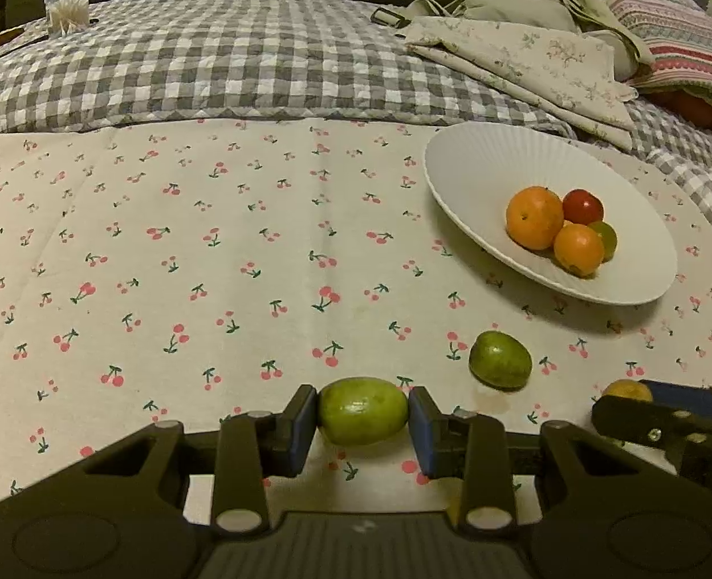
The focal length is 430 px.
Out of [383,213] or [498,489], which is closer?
[498,489]

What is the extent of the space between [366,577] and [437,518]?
18 mm

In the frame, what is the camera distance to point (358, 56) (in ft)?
1.312

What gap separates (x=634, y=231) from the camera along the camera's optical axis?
294 mm

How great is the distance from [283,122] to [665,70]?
586 mm

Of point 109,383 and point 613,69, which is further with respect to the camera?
point 613,69

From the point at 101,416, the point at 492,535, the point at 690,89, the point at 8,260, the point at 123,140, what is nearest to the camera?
the point at 492,535

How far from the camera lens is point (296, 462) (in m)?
0.104

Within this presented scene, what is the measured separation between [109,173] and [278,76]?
182mm

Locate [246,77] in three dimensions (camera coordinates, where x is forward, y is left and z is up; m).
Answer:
(0.363, 0.106, 0.204)

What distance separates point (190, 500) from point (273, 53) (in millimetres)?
394

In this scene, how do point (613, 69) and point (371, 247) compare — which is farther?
point (613, 69)

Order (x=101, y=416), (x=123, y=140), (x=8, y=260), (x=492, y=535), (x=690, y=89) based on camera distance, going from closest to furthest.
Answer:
1. (x=492, y=535)
2. (x=101, y=416)
3. (x=8, y=260)
4. (x=123, y=140)
5. (x=690, y=89)

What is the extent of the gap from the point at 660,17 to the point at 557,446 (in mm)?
784

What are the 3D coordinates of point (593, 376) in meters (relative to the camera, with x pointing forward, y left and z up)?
(0.223, -0.142, -0.052)

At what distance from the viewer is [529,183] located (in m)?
0.338

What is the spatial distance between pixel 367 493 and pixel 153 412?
4.22 inches

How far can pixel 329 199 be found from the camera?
0.304m

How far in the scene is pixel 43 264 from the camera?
0.231 m

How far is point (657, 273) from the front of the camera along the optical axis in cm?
24.9

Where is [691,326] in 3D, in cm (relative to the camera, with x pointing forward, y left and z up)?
(26.1, -26.7, -2.8)

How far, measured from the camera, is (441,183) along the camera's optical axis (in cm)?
27.9

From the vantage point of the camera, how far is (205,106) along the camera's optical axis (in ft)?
1.175
